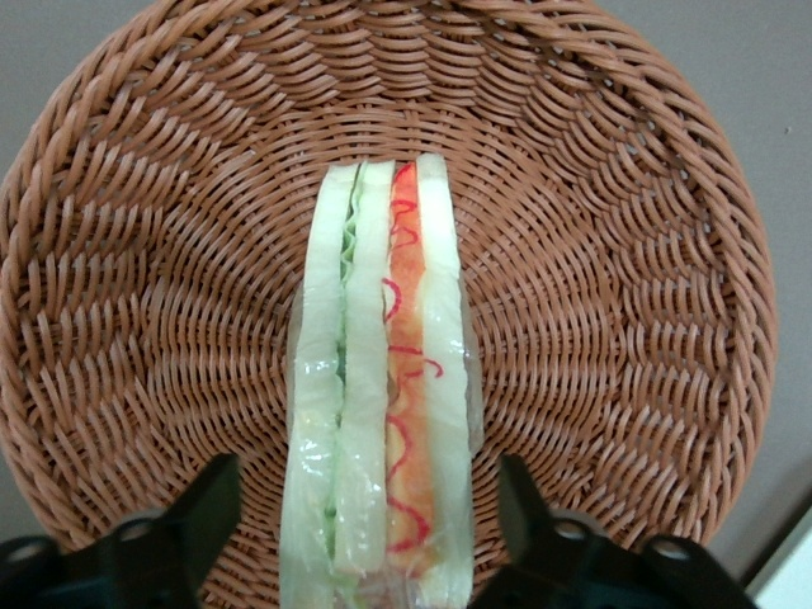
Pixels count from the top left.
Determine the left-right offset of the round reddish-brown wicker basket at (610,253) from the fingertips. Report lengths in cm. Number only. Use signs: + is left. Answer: -10.2
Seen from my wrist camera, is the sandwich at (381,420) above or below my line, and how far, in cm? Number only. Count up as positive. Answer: +2.9
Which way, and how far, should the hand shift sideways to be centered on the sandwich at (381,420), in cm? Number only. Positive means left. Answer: -0.5
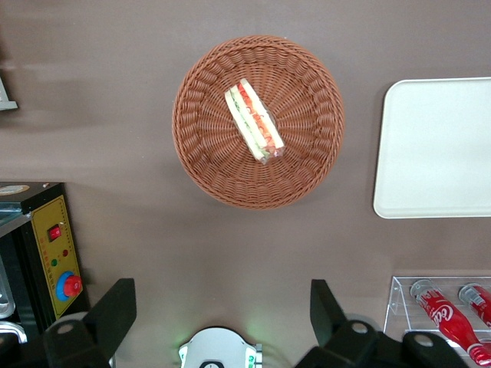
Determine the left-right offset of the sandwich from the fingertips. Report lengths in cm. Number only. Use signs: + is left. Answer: -2.6
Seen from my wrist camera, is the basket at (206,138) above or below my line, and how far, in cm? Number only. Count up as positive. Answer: +7.8
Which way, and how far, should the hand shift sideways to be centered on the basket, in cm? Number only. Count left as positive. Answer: +6.2
